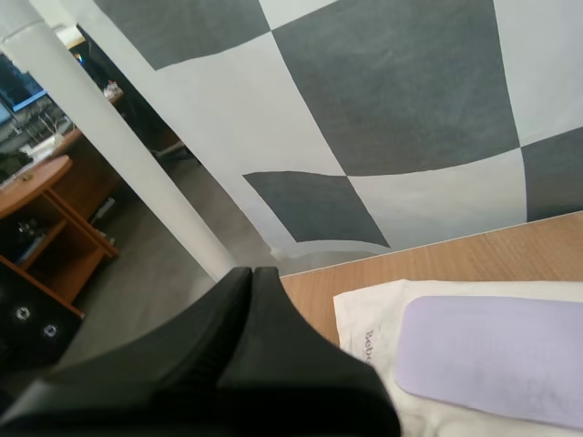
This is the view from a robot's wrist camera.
Range to the pack located at (364,314)? -> Roughly 0.269 metres.
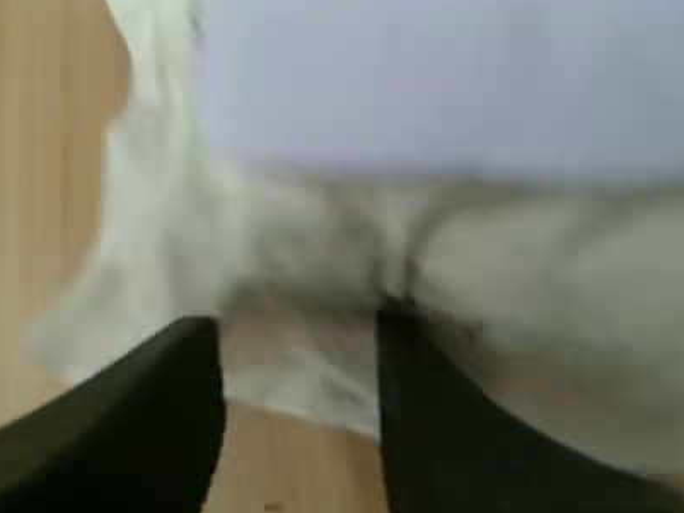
Range to the spot at (440,435)? -> Roughly 0.082 metres.
